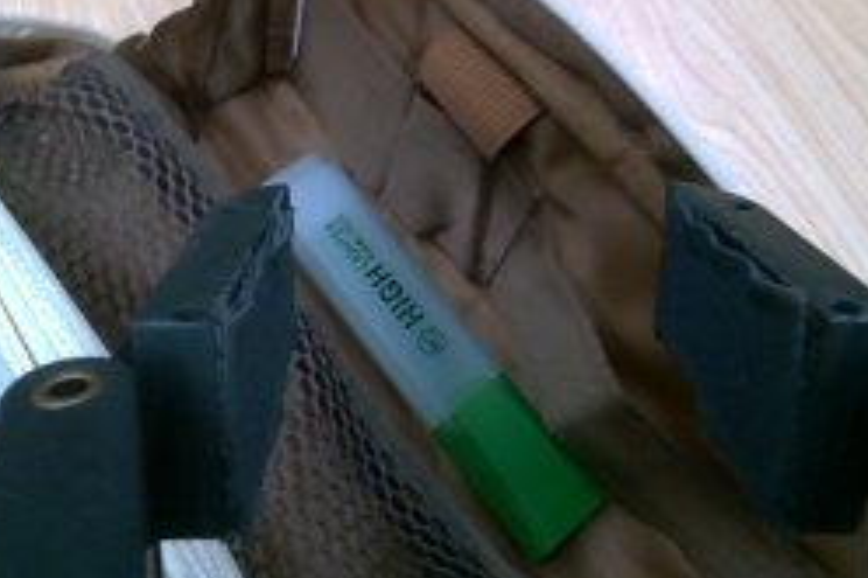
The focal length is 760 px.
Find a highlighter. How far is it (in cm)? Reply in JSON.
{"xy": [530, 478], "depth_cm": 18.3}
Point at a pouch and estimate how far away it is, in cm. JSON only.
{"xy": [369, 47], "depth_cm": 17.7}
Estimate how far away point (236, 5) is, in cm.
19.7
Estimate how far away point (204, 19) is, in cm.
19.6
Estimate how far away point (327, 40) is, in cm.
19.3
